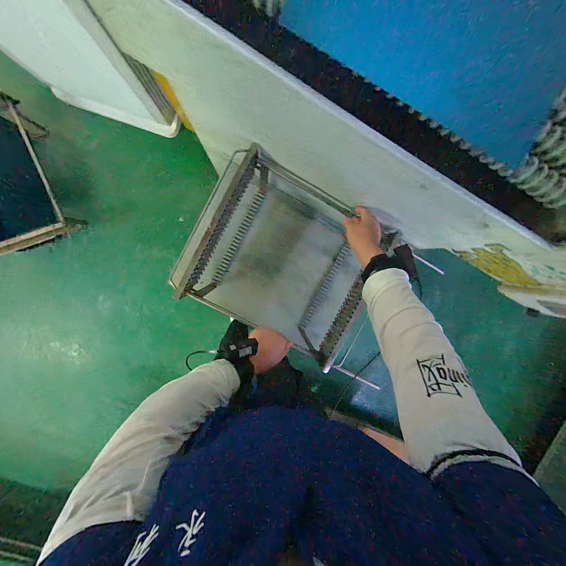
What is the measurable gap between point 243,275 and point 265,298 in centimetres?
11.7

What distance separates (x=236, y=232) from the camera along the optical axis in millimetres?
799

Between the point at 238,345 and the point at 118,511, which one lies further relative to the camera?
the point at 238,345

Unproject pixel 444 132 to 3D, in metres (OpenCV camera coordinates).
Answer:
(0.247, -0.230, 0.369)

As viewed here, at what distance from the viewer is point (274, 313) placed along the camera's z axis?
2.865 feet

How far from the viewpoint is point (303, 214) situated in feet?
2.709

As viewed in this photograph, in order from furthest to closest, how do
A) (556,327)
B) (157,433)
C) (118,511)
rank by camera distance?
(556,327) → (157,433) → (118,511)

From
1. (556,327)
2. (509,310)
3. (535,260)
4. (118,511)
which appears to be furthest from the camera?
(509,310)

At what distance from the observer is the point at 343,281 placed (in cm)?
84.5

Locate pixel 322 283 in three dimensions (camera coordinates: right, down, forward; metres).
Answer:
(0.140, 0.002, 0.864)

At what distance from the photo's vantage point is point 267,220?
0.822 metres

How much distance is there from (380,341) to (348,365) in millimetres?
241

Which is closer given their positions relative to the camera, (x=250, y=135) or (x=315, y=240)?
(x=250, y=135)

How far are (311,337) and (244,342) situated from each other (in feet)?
1.368

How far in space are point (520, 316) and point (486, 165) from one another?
0.437 meters

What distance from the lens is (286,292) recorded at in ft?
2.877

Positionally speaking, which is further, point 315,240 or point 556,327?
point 315,240

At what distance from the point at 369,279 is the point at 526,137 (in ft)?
1.023

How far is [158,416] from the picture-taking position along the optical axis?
1.132ft

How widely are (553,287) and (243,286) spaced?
0.765 meters

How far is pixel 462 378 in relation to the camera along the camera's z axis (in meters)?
0.300

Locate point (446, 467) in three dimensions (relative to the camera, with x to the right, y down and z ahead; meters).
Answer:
(0.155, 0.175, 0.228)

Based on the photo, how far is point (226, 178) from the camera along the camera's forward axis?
55.7cm
